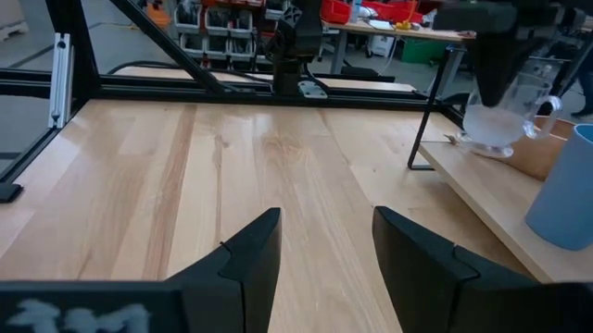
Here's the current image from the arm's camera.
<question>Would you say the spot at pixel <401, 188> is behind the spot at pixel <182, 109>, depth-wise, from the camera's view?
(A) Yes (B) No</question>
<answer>B</answer>
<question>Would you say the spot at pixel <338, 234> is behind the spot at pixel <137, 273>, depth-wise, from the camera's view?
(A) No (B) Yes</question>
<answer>B</answer>
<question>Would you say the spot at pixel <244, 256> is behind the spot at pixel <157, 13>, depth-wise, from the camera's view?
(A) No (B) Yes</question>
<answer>A</answer>
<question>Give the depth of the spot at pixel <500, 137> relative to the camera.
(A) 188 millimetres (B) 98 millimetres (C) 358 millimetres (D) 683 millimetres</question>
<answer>C</answer>
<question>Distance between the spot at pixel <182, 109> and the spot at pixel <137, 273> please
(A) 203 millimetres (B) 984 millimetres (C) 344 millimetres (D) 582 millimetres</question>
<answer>C</answer>
